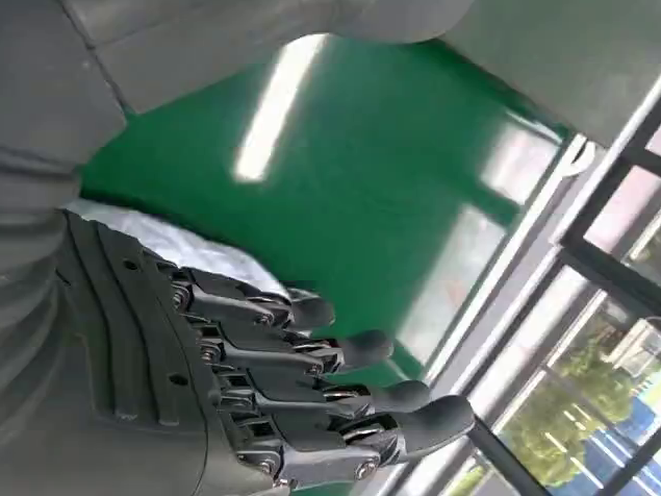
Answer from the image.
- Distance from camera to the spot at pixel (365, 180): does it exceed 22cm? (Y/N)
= Y.
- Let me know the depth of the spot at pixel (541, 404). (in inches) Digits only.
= 92.9
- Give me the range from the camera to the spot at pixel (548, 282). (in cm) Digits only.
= 226.4
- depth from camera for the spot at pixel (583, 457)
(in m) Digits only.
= 2.186
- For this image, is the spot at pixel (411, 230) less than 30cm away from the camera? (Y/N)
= N.
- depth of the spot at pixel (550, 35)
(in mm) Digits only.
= 405
